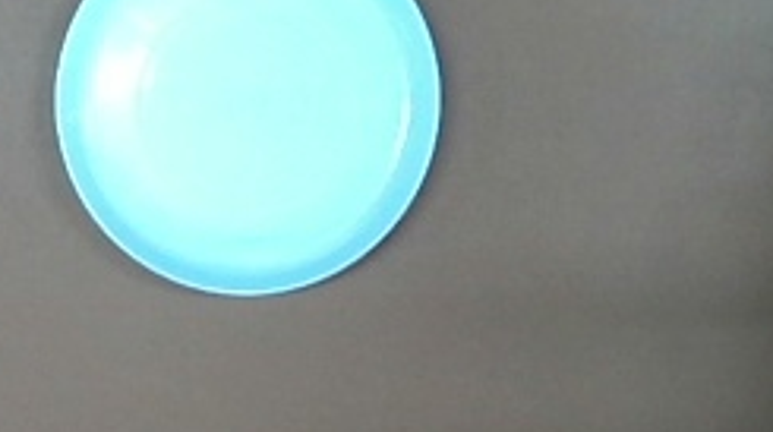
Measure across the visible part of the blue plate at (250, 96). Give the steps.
Actual span ≈ 18.5 cm
Edges: (58, 100), (440, 100)
Apparent span = 440 − 58 = 382 px
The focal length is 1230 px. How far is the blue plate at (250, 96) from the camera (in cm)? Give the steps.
Distance from the camera = focal length × actual span / apparent span = 1230 × 18.5 / 382 = 59.6 cm
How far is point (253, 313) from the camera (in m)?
0.621
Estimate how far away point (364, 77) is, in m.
0.595
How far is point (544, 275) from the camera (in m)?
0.612
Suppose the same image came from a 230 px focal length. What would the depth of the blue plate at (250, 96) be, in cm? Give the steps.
Distance from the camera = focal length × actual span / apparent span = 230 × 18.5 / 382 = 11.1 cm
